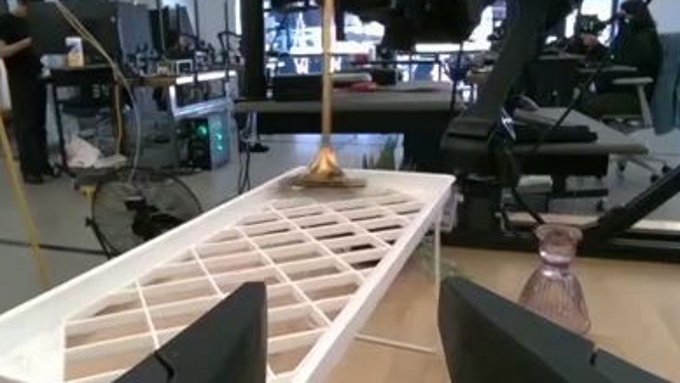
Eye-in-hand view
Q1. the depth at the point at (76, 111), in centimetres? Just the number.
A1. 464

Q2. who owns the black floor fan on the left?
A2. can't tell from the photo

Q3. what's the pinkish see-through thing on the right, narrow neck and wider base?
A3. a small glass vase

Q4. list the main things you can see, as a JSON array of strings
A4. ["white rack", "gold-coloured stand", "glass vase", "gripper fingers", "floor fan", "desks", "office chair", "computer", "people"]

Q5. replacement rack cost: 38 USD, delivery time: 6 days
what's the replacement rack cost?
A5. 38 USD

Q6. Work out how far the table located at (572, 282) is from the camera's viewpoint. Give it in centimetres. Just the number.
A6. 54

